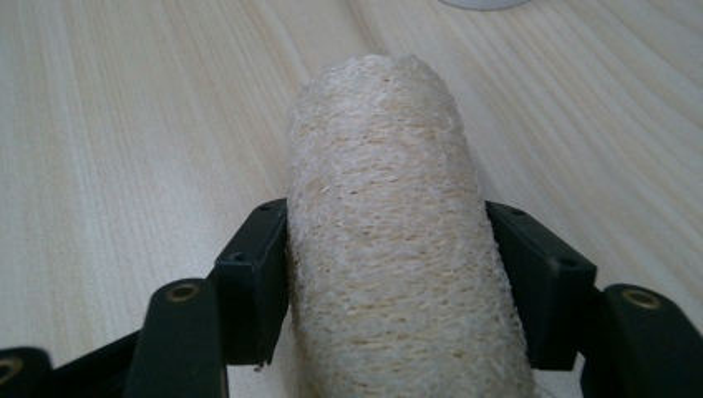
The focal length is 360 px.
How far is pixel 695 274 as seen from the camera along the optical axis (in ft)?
0.362

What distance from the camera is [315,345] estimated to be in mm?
63

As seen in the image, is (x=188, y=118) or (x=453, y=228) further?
(x=188, y=118)

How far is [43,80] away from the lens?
142mm

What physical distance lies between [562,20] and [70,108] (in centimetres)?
19.9

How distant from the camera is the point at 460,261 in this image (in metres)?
0.064

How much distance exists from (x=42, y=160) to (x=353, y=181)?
12.8 centimetres

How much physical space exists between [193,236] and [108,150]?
4.9 cm

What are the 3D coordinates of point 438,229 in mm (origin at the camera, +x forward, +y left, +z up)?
(65, -16, -6)

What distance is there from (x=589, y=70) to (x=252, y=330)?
0.151 m

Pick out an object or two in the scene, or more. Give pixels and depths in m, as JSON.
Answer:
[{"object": "loofah roll", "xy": [390, 241], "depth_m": 0.064}]

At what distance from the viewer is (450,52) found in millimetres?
143

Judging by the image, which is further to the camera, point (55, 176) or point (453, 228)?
point (55, 176)

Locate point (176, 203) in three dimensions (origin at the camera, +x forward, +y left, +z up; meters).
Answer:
(0.122, 0.059, -0.002)

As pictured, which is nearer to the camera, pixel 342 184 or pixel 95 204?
pixel 342 184

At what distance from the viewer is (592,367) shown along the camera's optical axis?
63mm

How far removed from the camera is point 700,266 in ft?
0.365

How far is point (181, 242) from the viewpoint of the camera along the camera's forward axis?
117 millimetres
